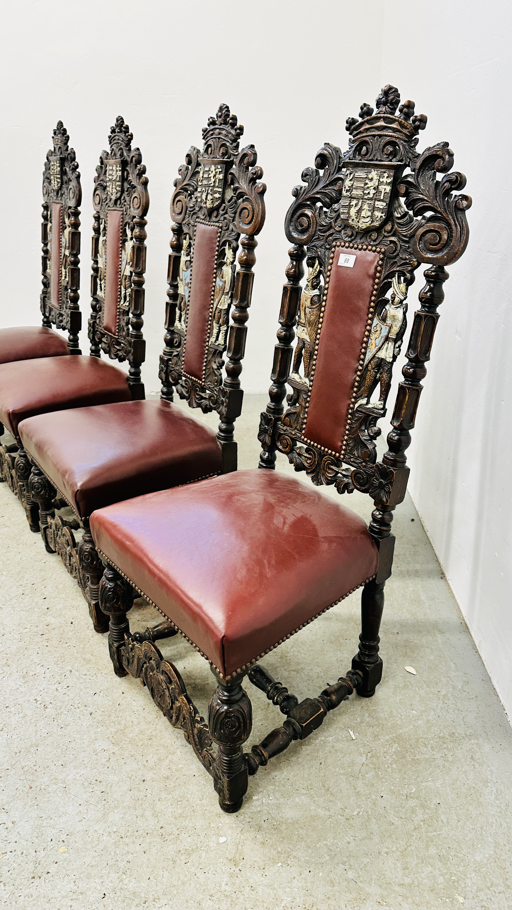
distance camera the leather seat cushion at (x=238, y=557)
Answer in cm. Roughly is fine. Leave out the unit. 132
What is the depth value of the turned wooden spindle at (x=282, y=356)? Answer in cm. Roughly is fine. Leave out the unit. 165
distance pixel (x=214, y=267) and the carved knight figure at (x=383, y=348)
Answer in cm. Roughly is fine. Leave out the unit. 57
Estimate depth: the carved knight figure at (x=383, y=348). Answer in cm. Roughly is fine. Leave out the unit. 144
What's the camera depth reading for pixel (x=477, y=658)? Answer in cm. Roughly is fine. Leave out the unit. 179
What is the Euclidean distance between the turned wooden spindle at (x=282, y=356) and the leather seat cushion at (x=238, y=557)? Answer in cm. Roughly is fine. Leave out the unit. 52
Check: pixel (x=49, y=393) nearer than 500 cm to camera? Yes.
